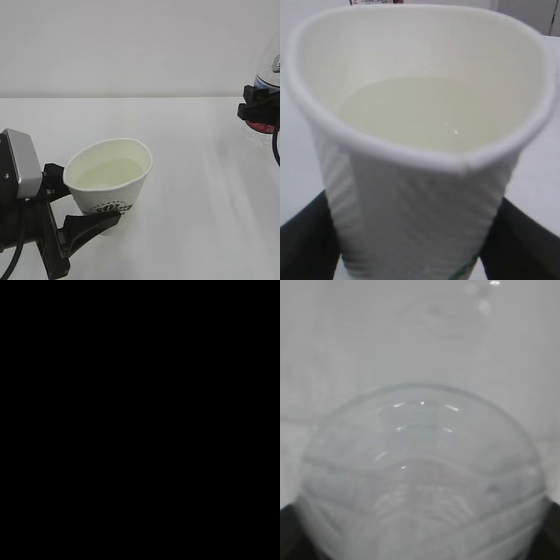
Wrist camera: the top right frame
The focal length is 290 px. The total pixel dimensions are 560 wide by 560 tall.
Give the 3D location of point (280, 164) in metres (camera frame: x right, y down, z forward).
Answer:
(-0.159, 0.028, 0.321)

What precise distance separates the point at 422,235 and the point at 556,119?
33.3cm

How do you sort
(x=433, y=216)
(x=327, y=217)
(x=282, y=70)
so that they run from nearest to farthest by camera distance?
(x=433, y=216) → (x=327, y=217) → (x=282, y=70)

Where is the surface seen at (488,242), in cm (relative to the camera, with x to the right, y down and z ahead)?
(2.4, 3.6, 10.5)

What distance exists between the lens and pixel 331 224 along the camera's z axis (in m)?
0.101

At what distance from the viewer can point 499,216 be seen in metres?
0.094

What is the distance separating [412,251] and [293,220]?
0.039 meters

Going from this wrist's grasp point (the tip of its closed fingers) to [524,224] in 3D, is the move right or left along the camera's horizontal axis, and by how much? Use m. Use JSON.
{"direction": "right", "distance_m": 0.035}

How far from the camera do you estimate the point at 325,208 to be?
96mm

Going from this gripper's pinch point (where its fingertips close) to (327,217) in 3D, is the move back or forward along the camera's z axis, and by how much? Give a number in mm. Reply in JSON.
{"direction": "back", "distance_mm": 25}

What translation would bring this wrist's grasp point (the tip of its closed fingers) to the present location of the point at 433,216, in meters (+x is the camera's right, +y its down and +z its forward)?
(0.007, -0.009, -0.052)

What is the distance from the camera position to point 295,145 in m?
0.344

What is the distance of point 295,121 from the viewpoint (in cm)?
38.2

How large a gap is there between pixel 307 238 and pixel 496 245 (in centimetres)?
6.0

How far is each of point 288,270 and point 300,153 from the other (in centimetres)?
28.8

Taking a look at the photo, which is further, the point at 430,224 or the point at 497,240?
the point at 497,240

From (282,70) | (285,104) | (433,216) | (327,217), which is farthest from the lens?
(282,70)

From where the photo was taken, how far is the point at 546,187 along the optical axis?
0.928 ft

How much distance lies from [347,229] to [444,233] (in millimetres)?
29

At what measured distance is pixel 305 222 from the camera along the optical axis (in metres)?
0.087

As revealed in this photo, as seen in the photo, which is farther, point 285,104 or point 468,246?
point 285,104

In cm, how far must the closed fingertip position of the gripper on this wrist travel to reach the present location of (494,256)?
3.8

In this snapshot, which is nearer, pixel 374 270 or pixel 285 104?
pixel 374 270

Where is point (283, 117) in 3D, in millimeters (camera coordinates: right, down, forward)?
(-188, -31, 389)

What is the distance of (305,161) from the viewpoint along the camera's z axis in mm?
323

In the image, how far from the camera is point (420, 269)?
86mm
